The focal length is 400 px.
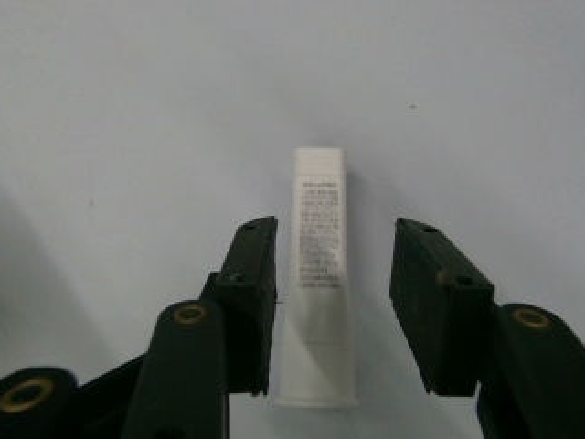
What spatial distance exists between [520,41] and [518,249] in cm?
10.3

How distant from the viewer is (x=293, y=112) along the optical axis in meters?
0.177

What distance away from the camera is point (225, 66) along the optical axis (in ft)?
0.608

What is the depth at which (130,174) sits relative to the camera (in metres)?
0.169

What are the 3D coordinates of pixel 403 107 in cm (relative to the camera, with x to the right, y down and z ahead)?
(4.9, -5.0, 17.6)

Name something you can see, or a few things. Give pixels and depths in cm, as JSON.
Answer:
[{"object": "white tube", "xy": [317, 275], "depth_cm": 13.1}]

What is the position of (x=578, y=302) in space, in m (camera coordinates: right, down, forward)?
(0.108, 0.031, 0.148)

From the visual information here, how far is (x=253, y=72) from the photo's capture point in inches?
7.24

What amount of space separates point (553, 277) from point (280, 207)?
4.30 inches

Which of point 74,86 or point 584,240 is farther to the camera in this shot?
point 74,86

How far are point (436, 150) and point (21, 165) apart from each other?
0.587 feet

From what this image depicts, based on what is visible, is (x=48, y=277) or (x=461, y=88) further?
(x=461, y=88)

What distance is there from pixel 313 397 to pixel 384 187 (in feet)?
0.286

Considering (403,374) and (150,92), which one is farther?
(150,92)

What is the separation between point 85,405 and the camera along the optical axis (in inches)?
2.19

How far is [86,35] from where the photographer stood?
19.3cm

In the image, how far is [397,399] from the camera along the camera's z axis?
139mm

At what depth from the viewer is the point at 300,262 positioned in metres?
0.133
